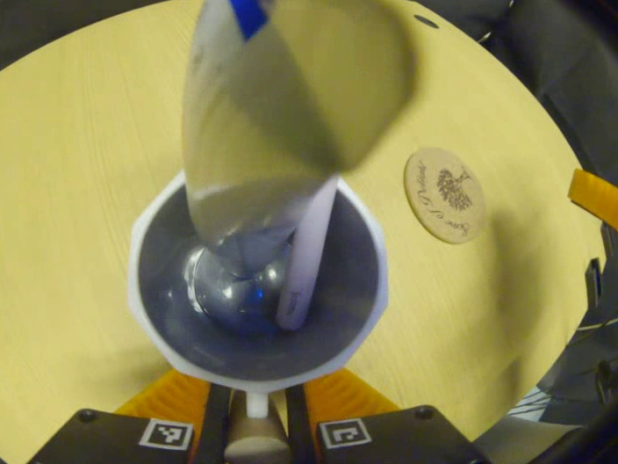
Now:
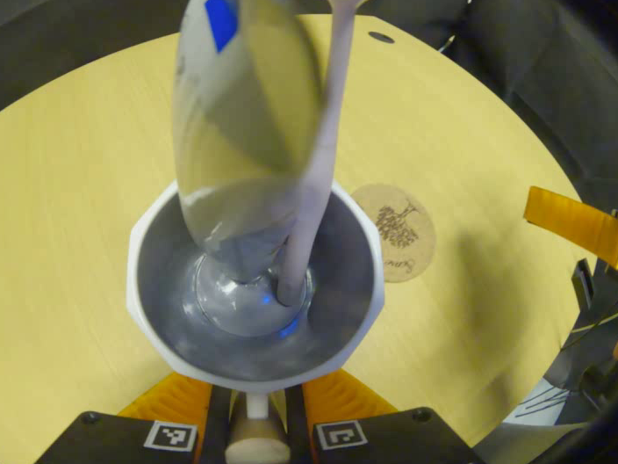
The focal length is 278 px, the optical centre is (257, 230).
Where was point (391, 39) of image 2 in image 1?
[435, 25]
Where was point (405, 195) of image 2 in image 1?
[460, 162]
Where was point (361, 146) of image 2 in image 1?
[420, 112]
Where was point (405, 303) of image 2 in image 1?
[458, 265]
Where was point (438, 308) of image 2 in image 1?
[483, 274]
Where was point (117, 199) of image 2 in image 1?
[173, 131]
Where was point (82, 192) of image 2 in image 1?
[131, 123]
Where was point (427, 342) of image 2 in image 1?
[473, 307]
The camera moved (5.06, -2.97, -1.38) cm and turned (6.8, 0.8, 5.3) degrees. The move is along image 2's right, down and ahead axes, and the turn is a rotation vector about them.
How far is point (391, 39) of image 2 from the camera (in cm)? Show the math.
In image 1: (435, 25)
Lens distortion: too large to triangulate
Depth ≈ 41.9 cm
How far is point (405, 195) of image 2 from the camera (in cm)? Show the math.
In image 1: (460, 162)
Lens distortion: too large to triangulate
Depth ≈ 24.9 cm
